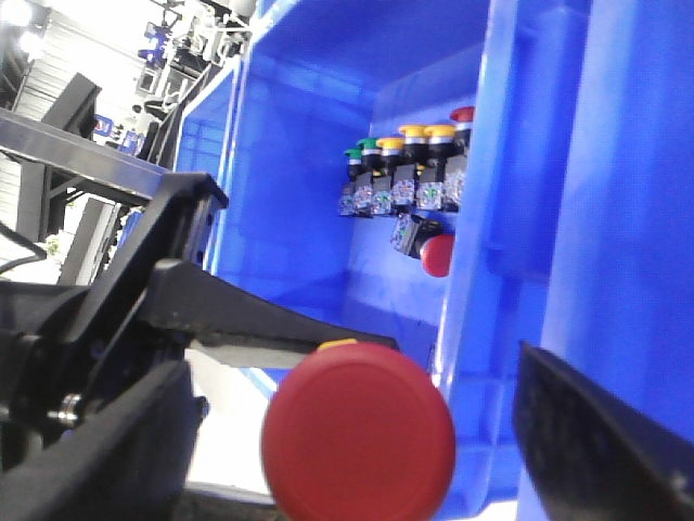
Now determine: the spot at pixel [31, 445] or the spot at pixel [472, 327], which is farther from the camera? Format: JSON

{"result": "spot at pixel [472, 327]"}

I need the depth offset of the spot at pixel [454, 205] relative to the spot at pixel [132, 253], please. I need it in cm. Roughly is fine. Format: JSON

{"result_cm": 27}

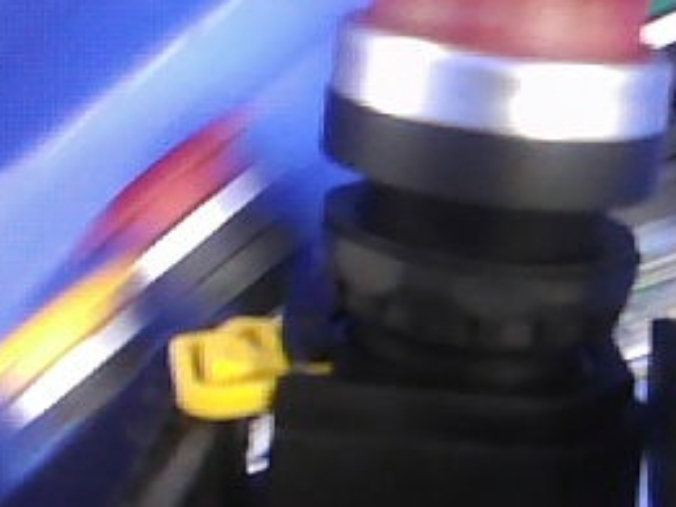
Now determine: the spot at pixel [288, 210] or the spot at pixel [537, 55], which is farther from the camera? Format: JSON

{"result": "spot at pixel [288, 210]"}

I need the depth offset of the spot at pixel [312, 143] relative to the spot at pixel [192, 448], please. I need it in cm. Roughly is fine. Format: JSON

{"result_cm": 19}

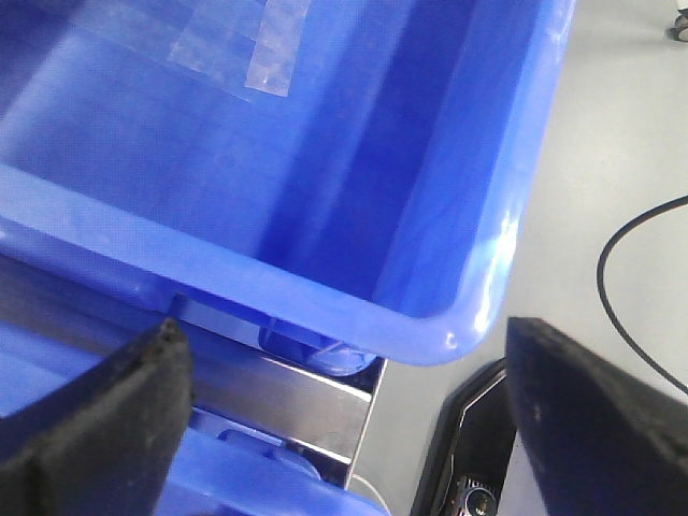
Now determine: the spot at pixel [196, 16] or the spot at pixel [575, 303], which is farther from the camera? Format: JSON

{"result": "spot at pixel [575, 303]"}

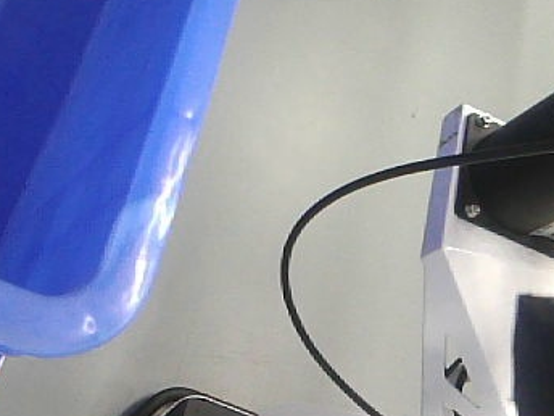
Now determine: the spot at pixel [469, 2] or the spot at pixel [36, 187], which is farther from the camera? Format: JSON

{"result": "spot at pixel [469, 2]"}

